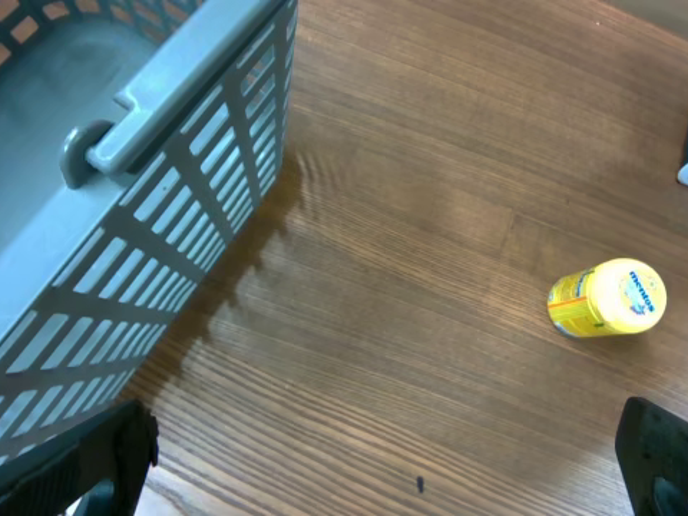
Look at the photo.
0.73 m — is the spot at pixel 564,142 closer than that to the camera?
yes
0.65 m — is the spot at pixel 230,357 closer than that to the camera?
yes
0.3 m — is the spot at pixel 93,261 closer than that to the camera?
yes
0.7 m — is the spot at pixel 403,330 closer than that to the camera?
yes
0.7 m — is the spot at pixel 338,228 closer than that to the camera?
yes
